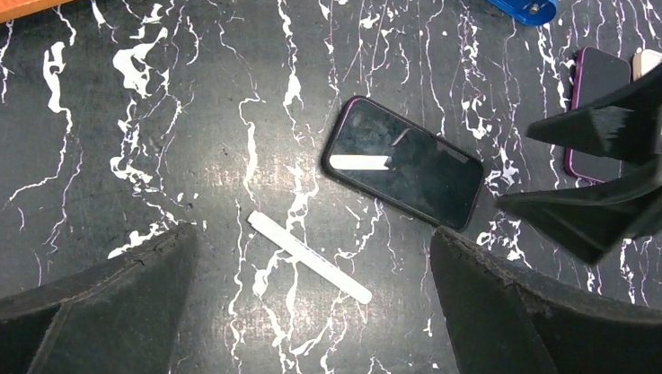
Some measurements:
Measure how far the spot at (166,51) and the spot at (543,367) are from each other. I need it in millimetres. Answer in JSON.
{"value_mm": 314}
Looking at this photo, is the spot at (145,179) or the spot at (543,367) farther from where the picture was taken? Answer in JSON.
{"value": "spot at (145,179)"}
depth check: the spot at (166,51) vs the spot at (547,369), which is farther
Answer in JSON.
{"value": "spot at (166,51)"}
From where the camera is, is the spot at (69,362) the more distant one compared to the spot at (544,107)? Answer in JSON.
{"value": false}
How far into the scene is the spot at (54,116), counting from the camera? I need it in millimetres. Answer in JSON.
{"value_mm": 271}
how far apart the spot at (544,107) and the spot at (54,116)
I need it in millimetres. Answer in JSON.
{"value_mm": 453}
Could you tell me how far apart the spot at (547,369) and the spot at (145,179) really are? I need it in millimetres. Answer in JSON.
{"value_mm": 282}
